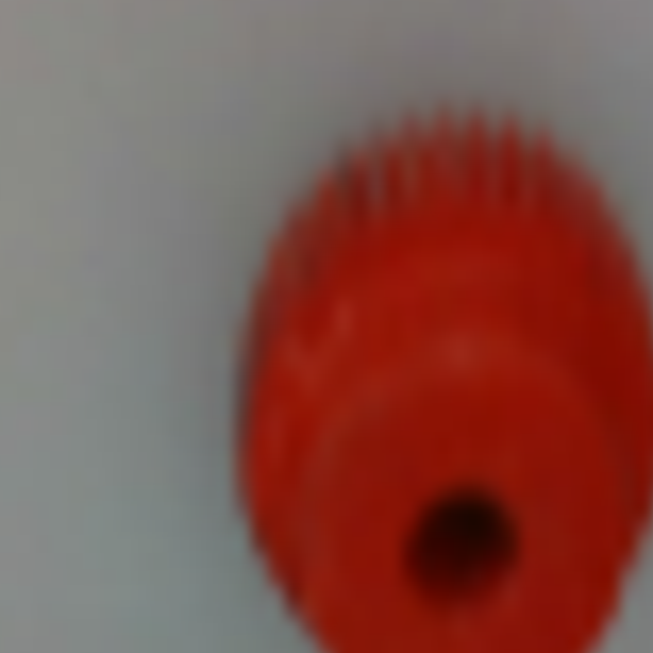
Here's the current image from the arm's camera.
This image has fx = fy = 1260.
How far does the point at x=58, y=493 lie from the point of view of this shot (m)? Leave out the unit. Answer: 0.249
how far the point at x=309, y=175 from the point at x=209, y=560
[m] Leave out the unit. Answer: 0.080
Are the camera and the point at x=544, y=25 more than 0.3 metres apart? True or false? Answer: False.
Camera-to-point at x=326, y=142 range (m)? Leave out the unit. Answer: 0.233
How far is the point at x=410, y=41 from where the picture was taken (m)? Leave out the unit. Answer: 0.233
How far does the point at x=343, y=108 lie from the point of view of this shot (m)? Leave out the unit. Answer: 0.233
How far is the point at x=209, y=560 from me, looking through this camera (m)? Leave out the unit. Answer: 0.250
